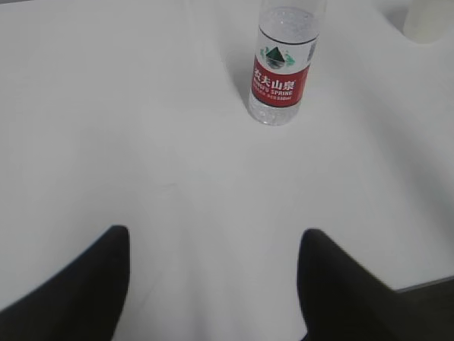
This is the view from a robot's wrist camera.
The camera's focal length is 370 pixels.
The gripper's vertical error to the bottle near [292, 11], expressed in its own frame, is 0.064 m up.
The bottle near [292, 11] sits 0.272 m from the gripper's fingertips.
